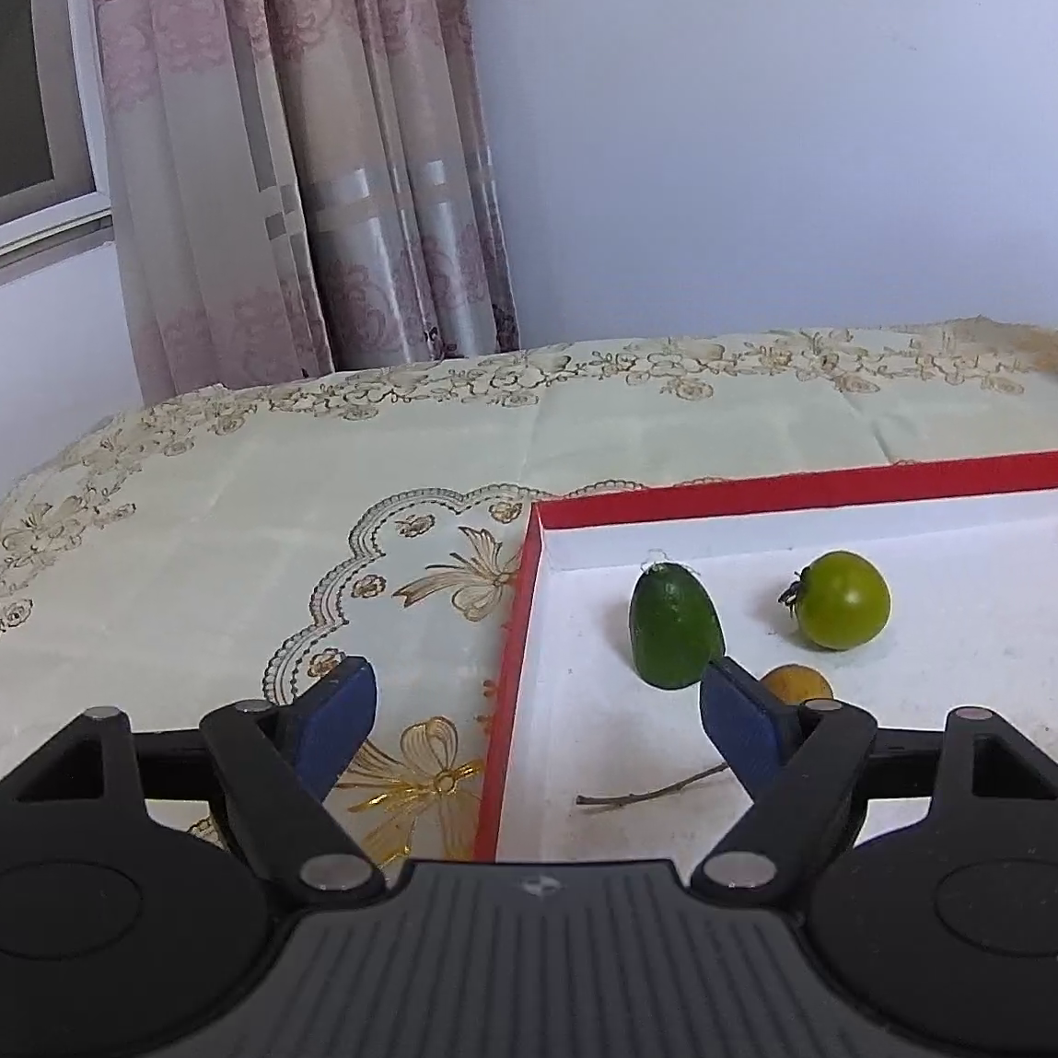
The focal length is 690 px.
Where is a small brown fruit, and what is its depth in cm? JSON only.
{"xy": [800, 682], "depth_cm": 19.4}
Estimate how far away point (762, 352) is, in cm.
50.9
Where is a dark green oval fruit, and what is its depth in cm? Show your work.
Position in the image: (673, 623)
Endpoints: (629, 630), (719, 620)
Apparent size = √((719 - 629)² + (630 - 620)²) = 91 px
Physical size ≈ 3.1 cm
Distance from the camera = focal length · physical size / apparent size = 690 · 3.1 / 91 = 23.5 cm
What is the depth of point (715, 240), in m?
1.096
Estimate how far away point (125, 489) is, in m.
0.454
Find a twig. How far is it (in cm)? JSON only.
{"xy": [653, 795], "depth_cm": 19.6}
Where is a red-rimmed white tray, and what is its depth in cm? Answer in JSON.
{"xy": [820, 490], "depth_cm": 28.3}
